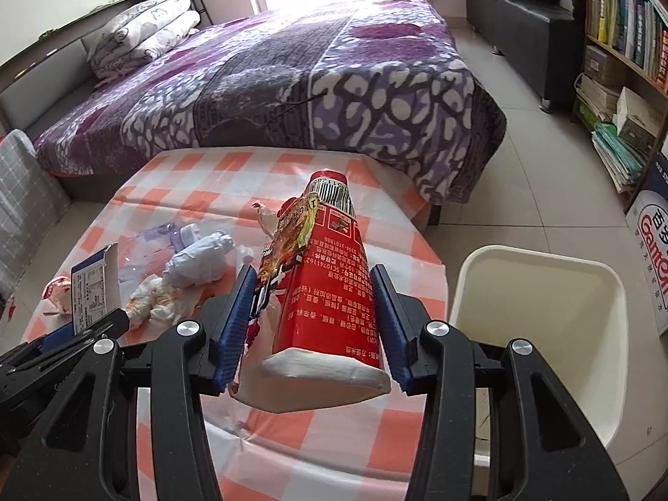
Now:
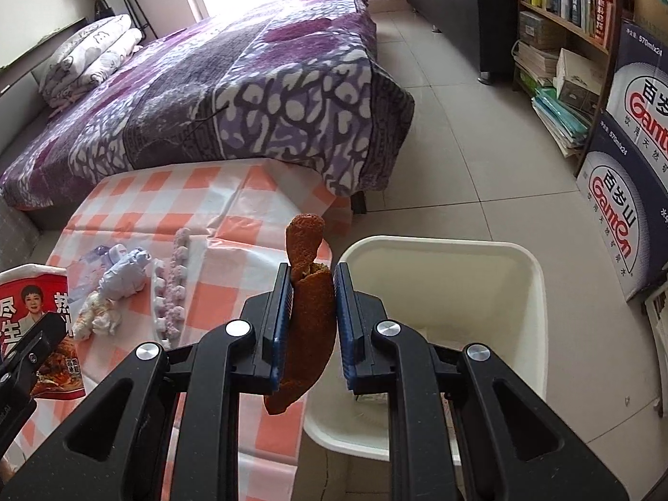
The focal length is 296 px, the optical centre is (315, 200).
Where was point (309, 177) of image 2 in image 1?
[400, 181]
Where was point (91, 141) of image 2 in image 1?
[152, 111]
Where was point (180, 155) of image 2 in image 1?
[261, 138]
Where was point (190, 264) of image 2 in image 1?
hidden
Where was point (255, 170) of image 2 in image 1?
[355, 164]
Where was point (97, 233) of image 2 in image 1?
[156, 208]
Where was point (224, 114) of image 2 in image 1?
[321, 101]
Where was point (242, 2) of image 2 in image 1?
[303, 0]
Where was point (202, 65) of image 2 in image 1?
[286, 49]
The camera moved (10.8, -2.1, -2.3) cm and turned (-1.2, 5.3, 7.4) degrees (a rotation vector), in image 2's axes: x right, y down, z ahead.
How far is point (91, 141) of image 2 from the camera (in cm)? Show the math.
Same point in image 1: (152, 111)
Lens distortion: too large to triangulate
Estimated depth ≈ 60.6 cm
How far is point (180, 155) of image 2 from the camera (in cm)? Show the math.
Same point in image 1: (261, 138)
Lens distortion: too large to triangulate
Estimated depth ≈ 55.0 cm
